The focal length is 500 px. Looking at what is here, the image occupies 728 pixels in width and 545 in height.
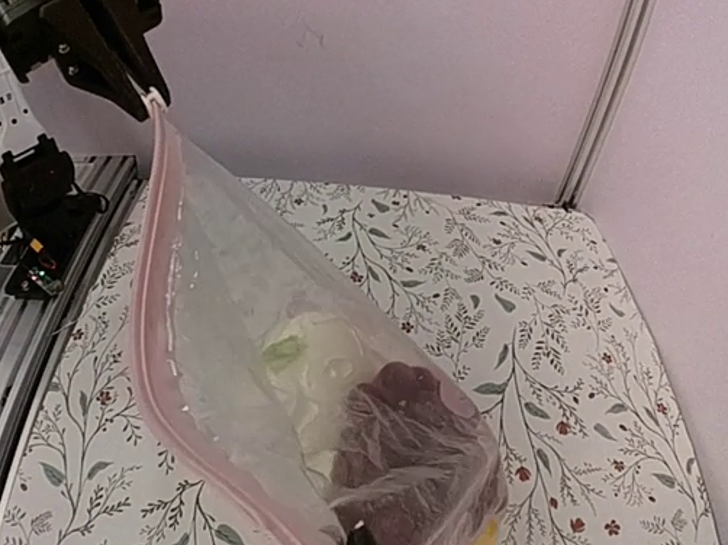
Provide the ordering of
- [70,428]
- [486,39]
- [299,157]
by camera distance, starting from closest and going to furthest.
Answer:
[70,428] → [486,39] → [299,157]

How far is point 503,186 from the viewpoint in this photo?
801mm

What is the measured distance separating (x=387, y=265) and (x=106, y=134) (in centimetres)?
50.3

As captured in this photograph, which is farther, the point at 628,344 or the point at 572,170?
the point at 572,170

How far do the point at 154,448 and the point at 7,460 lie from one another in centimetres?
15.5

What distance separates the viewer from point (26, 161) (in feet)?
1.488

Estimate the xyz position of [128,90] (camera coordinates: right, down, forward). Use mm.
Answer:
(-115, -91, 214)

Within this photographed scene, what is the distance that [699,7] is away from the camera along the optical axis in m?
0.459

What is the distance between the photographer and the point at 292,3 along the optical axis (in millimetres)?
582

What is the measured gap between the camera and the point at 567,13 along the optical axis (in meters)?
0.595

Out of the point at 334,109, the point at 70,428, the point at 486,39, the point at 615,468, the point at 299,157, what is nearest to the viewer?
the point at 70,428

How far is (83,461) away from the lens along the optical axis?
373 mm

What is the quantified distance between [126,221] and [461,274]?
44.7 centimetres

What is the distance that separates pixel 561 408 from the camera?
48.2cm

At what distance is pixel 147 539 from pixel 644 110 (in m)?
0.775

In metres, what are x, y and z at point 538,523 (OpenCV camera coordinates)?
(0.160, 0.224, 0.387)

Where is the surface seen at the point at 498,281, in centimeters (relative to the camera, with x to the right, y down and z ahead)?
(16.9, 1.1, 60.9)

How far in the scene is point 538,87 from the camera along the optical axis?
67.7 centimetres

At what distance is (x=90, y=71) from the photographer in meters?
0.222

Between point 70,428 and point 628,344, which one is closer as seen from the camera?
point 70,428

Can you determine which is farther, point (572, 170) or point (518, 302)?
point (572, 170)

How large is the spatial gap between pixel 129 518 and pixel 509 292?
48.8cm

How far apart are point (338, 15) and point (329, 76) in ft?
0.297
